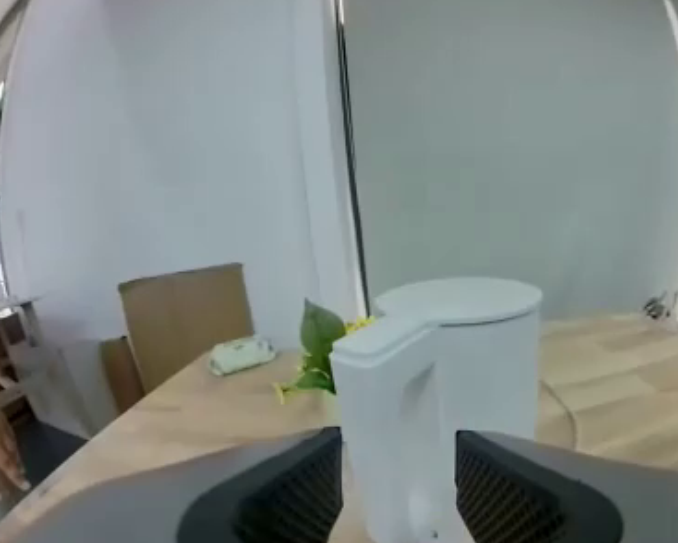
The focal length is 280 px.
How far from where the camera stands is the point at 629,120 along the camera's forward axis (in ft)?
2.378

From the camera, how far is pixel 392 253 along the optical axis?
104.9cm

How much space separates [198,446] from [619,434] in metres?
0.658

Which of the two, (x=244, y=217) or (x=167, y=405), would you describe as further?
(x=244, y=217)

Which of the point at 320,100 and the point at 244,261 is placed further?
the point at 244,261

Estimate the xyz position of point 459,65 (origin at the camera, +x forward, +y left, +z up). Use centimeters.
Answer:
(89.8, -42.4, 82.3)

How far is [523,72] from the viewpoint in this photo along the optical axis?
83.4 centimetres

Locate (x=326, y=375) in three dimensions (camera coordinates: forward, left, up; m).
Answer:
(0.403, 0.023, -0.155)

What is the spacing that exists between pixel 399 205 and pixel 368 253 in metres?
0.218

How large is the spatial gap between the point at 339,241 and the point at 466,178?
546mm

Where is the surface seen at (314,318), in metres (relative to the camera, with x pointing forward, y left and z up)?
(0.371, 0.033, -0.062)

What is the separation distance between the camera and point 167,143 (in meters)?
0.965

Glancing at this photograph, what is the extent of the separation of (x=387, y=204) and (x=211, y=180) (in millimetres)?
625

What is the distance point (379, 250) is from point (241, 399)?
0.711 metres

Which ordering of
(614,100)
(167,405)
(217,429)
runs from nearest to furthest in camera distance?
(217,429) → (167,405) → (614,100)

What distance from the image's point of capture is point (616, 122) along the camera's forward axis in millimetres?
747

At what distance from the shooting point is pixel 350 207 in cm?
104.1

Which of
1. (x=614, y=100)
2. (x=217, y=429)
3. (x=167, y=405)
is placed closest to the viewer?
(x=217, y=429)

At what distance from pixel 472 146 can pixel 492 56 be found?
41.2 centimetres

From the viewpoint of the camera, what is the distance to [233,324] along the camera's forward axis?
3.213ft

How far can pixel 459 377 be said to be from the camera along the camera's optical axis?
0.488 feet

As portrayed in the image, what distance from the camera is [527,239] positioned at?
916mm

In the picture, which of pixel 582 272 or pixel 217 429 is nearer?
pixel 217 429
